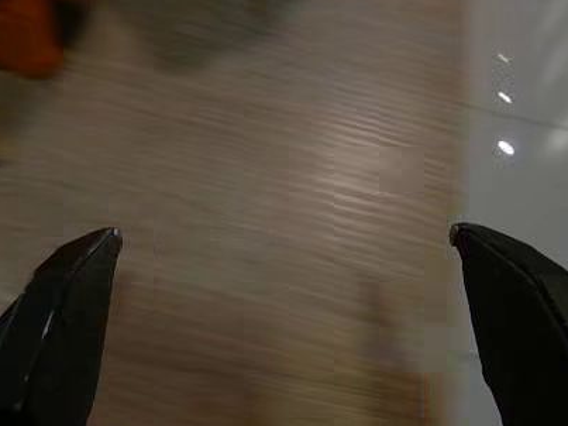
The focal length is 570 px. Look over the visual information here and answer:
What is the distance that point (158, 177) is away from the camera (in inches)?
7.29

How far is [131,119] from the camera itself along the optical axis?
0.196 metres

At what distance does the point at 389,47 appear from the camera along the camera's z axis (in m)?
0.231

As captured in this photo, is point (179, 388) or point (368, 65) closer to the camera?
point (179, 388)

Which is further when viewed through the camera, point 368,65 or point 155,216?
point 368,65

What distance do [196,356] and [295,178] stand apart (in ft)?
0.217

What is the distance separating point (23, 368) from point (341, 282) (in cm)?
11.5

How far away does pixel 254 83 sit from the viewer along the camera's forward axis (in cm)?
21.0

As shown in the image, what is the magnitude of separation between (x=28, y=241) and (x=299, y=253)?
8.1cm

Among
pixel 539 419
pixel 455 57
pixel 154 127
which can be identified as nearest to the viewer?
pixel 539 419

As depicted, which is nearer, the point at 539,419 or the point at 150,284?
the point at 539,419

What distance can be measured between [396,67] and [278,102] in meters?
0.053

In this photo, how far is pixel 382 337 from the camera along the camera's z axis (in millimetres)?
167

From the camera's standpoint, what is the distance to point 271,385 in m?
0.156

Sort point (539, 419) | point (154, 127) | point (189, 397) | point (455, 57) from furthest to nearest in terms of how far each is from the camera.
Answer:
1. point (455, 57)
2. point (154, 127)
3. point (189, 397)
4. point (539, 419)

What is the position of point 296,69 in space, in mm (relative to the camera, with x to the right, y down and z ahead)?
(5, -55, 217)

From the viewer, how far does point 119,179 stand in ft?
0.600

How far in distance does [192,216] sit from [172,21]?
9.0 centimetres

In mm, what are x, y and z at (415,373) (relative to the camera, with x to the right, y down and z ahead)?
(36, 43, 164)

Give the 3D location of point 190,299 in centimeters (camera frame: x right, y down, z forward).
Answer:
(-2.7, 2.5, 16.6)

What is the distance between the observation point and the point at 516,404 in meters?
0.088

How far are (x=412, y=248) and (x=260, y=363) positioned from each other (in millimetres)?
60

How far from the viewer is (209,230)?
17.8 centimetres
